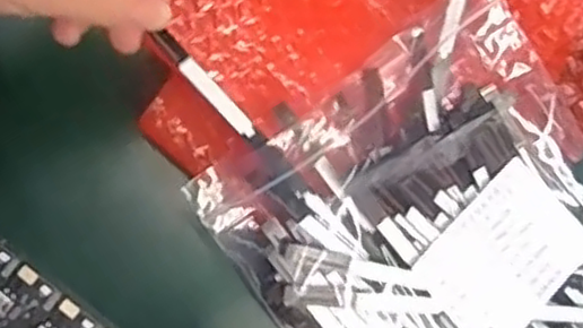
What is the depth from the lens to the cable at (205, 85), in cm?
27.1
